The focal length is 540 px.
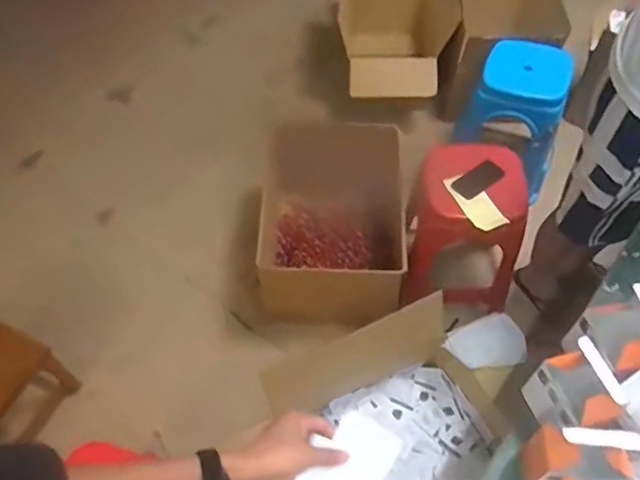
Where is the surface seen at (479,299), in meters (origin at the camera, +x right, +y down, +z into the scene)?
(0.484, 0.185, 1.677)

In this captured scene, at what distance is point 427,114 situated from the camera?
2.147 m

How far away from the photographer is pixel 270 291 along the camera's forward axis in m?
1.617

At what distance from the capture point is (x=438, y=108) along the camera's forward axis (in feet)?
6.964

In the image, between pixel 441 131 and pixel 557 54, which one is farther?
pixel 441 131

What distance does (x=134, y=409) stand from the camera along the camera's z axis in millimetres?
1601

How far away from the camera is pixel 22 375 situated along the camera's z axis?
1405 mm

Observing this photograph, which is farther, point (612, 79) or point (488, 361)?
point (488, 361)

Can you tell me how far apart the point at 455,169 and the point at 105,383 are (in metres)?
1.210

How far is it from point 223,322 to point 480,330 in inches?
29.84

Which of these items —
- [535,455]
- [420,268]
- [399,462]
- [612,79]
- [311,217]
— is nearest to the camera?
[535,455]

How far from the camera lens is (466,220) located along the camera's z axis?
55.95 inches

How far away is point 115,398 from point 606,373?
1387 mm

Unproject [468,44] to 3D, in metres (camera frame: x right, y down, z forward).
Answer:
(0.503, -0.660, 1.951)

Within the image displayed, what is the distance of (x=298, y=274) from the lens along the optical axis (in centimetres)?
159.6

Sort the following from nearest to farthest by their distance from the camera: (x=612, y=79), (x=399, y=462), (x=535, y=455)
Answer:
(x=535, y=455)
(x=612, y=79)
(x=399, y=462)

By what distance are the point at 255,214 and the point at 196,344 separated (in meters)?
0.448

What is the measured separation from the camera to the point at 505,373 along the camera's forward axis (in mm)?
1368

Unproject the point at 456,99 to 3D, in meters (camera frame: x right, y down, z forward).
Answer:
(0.499, -0.511, 2.088)

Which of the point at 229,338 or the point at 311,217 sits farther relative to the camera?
the point at 311,217

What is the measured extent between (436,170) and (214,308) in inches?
30.45

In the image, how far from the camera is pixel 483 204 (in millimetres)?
1402

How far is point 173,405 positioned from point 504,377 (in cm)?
96.1
